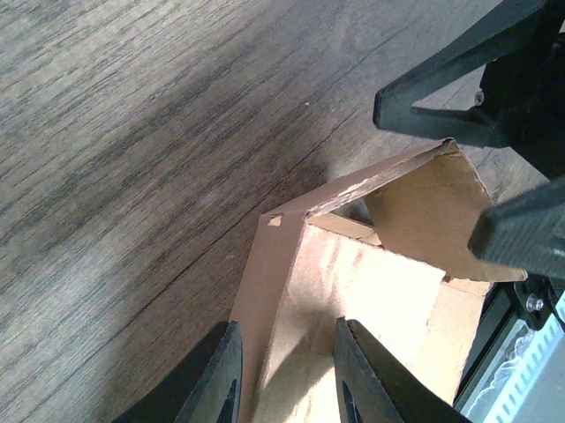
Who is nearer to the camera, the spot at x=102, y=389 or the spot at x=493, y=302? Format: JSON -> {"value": "spot at x=102, y=389"}
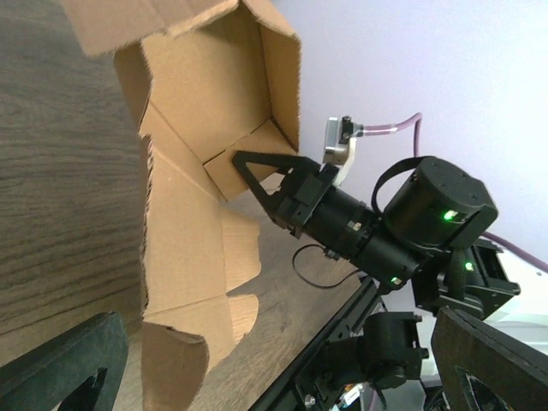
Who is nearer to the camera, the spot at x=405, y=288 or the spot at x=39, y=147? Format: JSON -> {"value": "spot at x=39, y=147"}
